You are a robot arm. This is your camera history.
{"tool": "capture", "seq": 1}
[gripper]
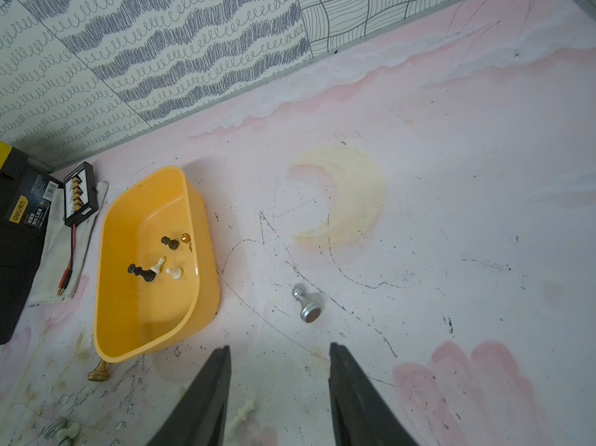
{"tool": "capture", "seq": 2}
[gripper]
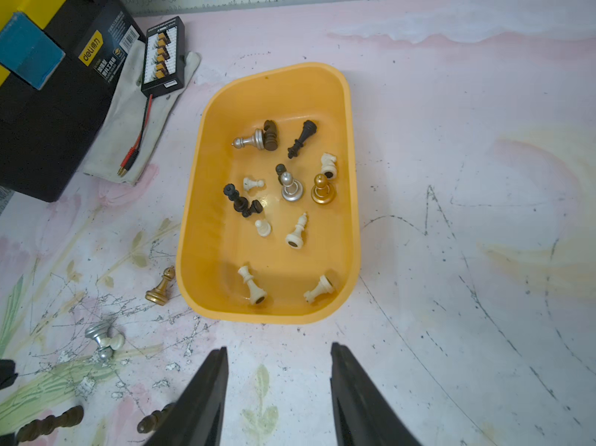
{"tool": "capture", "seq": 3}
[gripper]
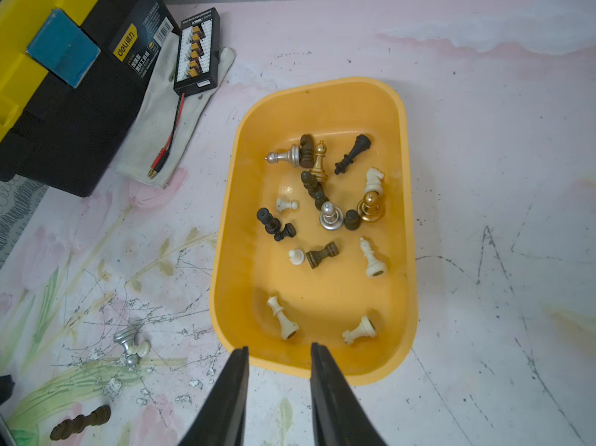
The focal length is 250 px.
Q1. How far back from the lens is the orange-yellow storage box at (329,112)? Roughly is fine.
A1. 278mm.

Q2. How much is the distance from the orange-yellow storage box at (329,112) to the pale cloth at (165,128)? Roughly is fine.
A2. 260mm.

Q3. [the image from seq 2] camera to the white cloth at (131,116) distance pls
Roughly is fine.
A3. 378mm.

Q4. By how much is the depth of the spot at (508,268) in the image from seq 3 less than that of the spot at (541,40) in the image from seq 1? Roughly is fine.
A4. 113mm.

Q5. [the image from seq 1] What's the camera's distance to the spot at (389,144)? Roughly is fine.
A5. 349mm.

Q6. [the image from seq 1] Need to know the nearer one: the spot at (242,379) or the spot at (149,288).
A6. The spot at (242,379).

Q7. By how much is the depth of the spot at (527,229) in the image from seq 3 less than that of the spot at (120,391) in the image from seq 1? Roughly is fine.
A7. 94mm.

